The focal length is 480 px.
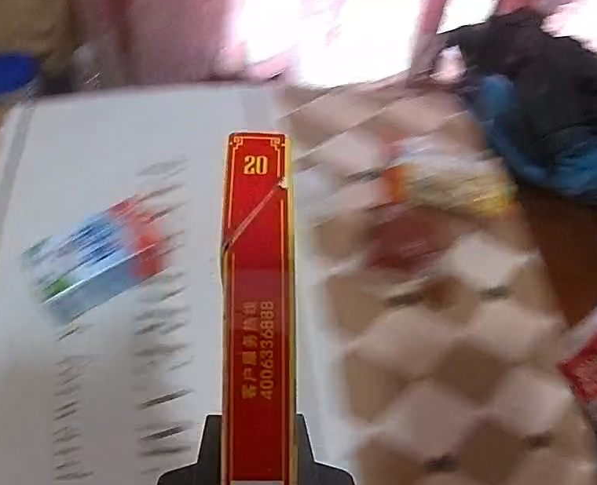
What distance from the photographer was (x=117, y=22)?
32.50 inches

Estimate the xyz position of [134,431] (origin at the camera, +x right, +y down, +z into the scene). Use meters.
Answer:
(-0.097, 0.112, 0.261)

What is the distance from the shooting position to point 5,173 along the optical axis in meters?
0.362

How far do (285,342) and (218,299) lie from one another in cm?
24.6

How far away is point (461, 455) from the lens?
27.9cm

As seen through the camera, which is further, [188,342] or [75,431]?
[188,342]

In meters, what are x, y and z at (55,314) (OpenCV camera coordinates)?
(-0.157, 0.044, 0.283)

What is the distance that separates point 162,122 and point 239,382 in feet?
1.249

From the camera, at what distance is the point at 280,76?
1.127 meters

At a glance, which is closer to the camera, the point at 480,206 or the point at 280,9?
the point at 480,206

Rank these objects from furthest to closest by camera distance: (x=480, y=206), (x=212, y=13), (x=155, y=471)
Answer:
(x=212, y=13) > (x=480, y=206) > (x=155, y=471)

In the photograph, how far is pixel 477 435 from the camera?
28.8 centimetres

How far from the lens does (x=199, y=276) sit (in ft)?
1.079

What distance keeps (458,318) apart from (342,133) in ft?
0.648

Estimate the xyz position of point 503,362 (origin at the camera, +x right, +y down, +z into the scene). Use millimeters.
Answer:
(151, 83, 322)

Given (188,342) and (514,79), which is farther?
(514,79)

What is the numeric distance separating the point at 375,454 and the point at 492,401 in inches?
3.73

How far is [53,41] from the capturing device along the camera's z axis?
2.897ft

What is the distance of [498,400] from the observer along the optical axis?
0.305m

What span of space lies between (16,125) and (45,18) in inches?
25.09

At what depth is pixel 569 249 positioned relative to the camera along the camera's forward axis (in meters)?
1.005

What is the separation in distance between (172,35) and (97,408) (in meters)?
0.795

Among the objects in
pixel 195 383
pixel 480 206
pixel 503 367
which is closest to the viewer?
pixel 195 383
